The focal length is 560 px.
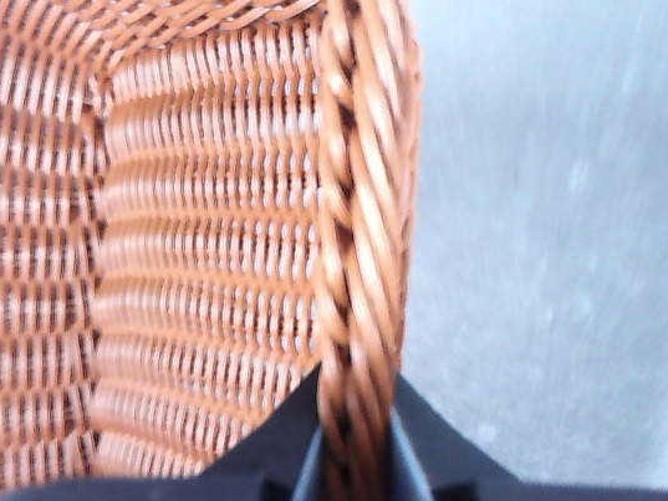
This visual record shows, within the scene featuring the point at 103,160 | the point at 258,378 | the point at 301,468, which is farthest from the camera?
the point at 103,160

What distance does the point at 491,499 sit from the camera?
5.9 cm

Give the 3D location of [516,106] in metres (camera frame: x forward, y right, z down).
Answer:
(0.395, 0.129, -0.102)

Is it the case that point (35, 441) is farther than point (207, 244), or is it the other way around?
point (35, 441)

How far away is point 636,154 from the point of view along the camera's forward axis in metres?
0.357

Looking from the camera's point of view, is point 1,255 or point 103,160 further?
point 103,160

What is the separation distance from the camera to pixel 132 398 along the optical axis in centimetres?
21.2

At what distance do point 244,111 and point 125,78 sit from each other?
72 millimetres

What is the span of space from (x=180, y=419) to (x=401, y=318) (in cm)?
12.1

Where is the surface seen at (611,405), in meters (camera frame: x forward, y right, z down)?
(0.314, 0.159, 0.089)

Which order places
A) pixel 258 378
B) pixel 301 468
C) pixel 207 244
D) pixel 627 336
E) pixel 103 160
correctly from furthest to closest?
pixel 627 336, pixel 103 160, pixel 207 244, pixel 258 378, pixel 301 468

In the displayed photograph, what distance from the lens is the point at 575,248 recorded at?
0.350 metres

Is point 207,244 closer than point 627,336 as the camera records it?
Yes

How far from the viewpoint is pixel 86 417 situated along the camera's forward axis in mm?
228

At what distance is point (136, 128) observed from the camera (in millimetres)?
227

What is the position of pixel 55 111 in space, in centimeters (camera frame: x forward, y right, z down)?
(22.8, -10.9, -5.5)

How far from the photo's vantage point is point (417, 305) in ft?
1.211

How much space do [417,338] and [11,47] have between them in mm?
263

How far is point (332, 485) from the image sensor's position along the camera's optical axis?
99 millimetres

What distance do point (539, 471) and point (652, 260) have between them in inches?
5.66

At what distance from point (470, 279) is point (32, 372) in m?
0.252

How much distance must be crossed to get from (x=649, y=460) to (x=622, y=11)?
11.82 inches

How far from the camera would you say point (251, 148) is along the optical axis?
18.4cm
